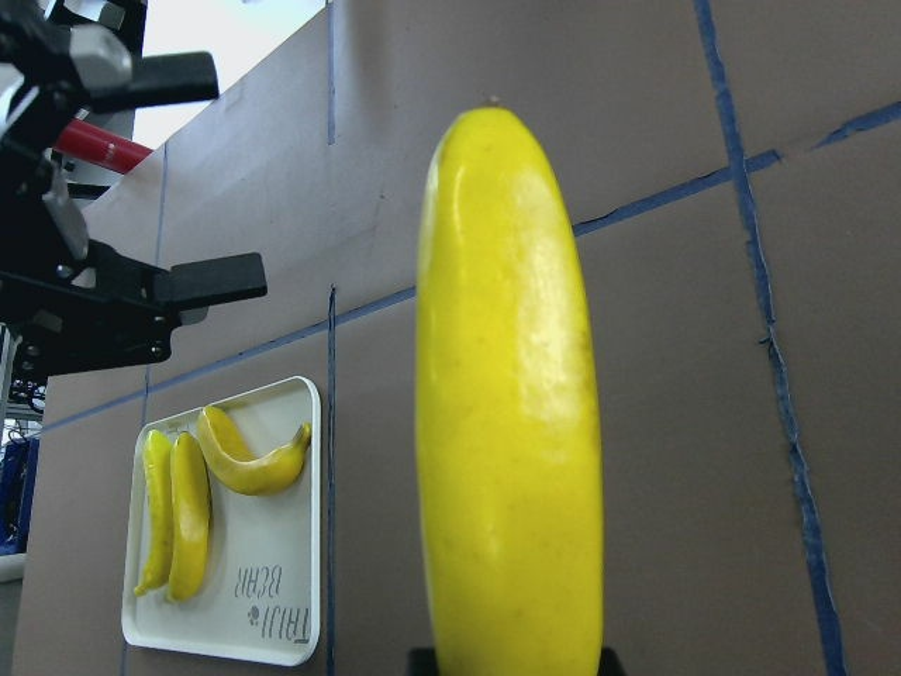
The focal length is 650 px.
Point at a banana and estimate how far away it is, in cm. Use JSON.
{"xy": [508, 421], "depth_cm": 11.5}
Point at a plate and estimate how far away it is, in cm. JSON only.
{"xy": [255, 609], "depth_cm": 64.9}
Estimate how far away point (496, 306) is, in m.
0.120
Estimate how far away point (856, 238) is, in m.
0.360
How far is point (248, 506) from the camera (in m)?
0.691
